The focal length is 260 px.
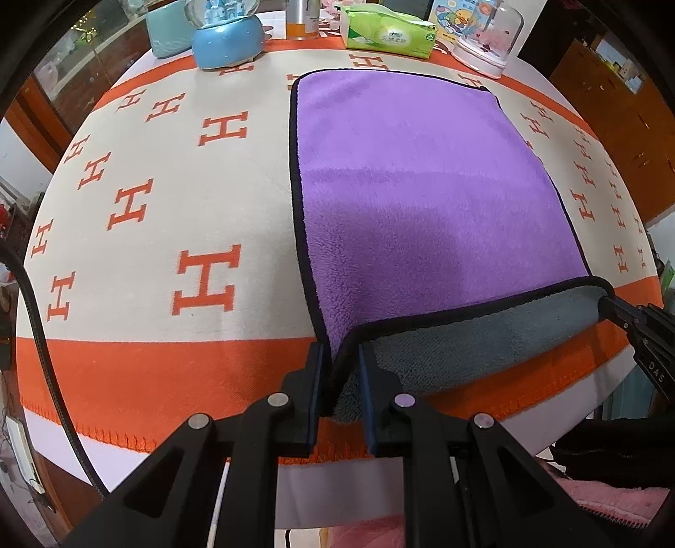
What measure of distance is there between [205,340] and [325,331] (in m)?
0.076

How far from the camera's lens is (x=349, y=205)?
171 mm

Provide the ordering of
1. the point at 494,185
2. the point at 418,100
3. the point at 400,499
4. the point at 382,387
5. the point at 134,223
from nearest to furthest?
the point at 382,387 < the point at 400,499 < the point at 134,223 < the point at 494,185 < the point at 418,100

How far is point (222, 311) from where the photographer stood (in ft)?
0.492

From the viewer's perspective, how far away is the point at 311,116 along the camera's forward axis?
19.7 centimetres

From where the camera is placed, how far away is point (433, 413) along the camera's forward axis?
0.069m

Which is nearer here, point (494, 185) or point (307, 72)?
point (494, 185)

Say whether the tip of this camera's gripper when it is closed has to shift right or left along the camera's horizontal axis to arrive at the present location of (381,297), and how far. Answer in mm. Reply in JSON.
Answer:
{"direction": "right", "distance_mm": 27}

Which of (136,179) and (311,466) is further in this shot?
(136,179)

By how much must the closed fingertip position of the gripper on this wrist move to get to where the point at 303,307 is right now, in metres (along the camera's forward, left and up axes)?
(0.024, 0.019, 0.022)

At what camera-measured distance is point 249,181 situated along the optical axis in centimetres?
17.9

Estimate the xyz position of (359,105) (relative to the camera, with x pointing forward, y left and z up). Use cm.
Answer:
(20.6, -2.3, 17.4)

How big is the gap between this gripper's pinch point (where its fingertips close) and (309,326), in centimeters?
2.8

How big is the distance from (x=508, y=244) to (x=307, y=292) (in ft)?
0.536

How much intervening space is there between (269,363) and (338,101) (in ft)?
0.773

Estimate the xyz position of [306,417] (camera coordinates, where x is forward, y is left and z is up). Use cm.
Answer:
(7.2, 0.9, -4.1)

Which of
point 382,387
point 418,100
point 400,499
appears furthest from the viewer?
point 418,100

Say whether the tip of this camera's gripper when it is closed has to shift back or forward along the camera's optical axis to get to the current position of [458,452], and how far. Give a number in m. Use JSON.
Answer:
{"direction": "back", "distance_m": 0.070}

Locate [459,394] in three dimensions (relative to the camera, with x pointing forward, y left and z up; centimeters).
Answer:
(14.6, -8.1, -7.1)

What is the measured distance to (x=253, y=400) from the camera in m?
0.136

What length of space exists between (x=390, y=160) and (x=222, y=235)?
140mm

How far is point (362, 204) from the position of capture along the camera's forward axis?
0.172 metres

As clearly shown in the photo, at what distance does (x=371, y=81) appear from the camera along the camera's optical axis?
0.729 ft

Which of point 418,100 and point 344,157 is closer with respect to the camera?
point 344,157

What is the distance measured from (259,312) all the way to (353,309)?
0.056 m

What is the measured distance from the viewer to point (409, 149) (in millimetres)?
194

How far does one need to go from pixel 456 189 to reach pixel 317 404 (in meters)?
0.190
